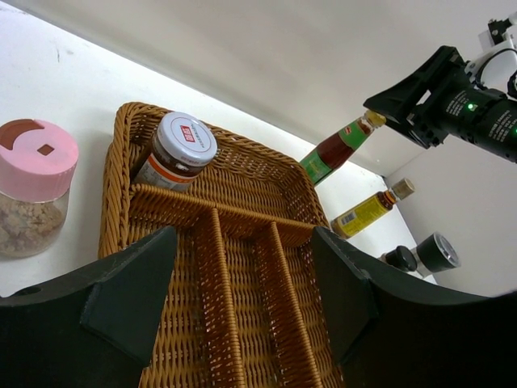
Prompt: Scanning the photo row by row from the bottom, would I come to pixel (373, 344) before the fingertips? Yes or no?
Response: Yes.

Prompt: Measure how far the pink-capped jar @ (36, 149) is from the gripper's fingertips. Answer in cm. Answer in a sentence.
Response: From the fingertips, the distance to the pink-capped jar @ (36, 149) comes to 15.2cm.

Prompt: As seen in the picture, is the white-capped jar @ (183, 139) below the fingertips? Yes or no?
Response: No.

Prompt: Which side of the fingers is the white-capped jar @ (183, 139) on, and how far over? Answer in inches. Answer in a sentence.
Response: I need to move sideways to line up with the white-capped jar @ (183, 139), and the move is 2.4in left.

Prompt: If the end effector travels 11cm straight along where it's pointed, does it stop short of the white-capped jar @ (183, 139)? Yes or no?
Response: yes

